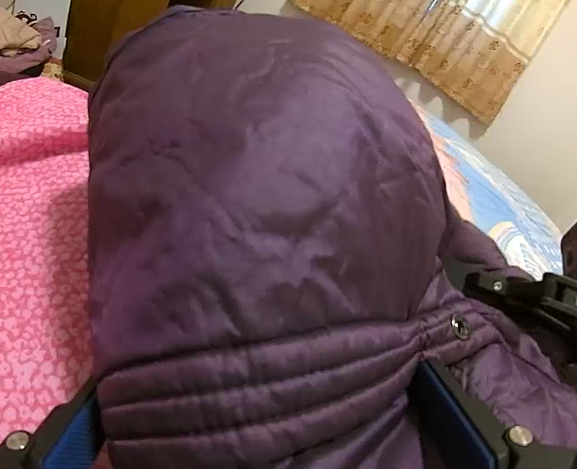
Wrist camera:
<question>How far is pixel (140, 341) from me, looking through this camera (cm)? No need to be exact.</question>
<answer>That's 7 centimeters.</answer>
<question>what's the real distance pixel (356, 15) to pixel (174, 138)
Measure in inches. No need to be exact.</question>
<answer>84 inches</answer>
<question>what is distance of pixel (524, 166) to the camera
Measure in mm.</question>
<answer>Maybe 1975 millimeters.</answer>
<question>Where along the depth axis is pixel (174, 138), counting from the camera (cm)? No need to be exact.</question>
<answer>8 centimeters, roughly.</answer>
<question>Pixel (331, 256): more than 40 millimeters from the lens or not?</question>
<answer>Yes.</answer>
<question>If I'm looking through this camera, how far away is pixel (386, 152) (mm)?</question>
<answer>About 96 millimeters.</answer>
